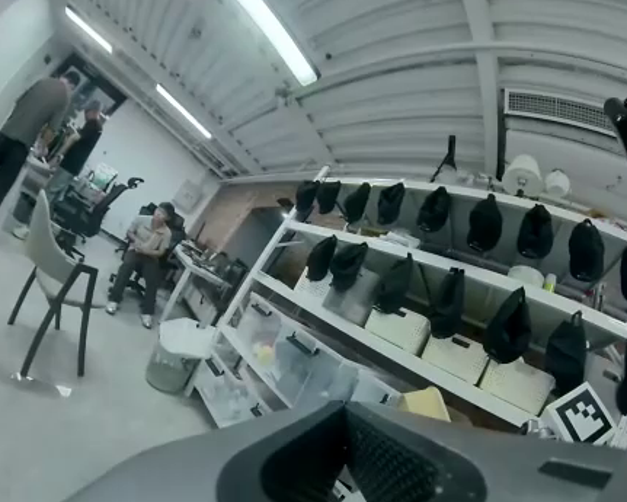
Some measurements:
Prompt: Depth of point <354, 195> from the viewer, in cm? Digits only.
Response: 124.6

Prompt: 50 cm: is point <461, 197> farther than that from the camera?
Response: yes

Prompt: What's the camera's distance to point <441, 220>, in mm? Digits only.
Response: 910

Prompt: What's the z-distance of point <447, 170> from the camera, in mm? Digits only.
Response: 1224

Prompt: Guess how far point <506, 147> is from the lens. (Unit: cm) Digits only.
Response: 117.8

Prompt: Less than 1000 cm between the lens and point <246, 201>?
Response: yes

